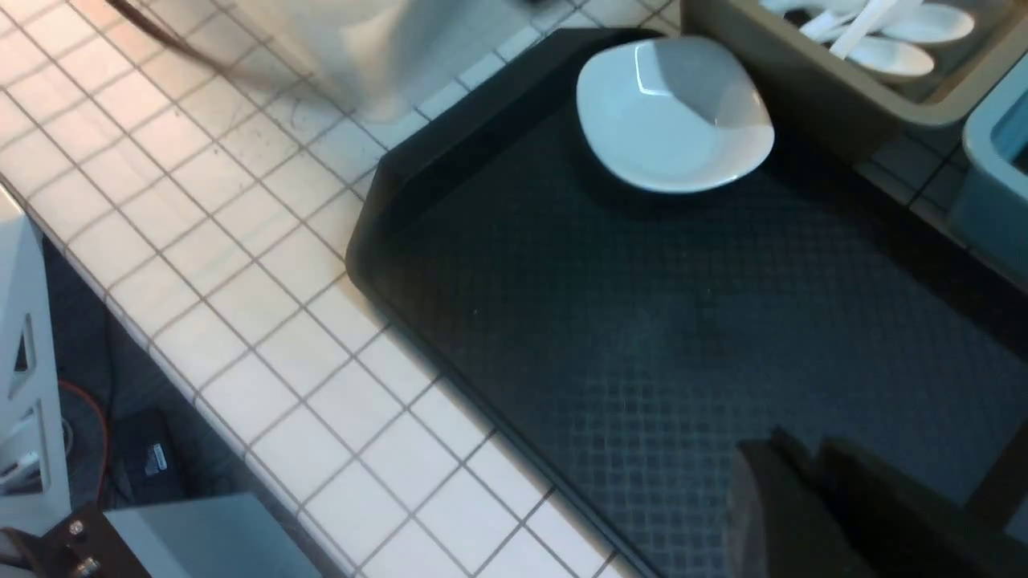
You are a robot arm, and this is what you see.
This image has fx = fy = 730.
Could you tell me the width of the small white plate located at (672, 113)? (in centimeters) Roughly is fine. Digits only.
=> 12
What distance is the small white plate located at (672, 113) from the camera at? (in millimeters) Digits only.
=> 529
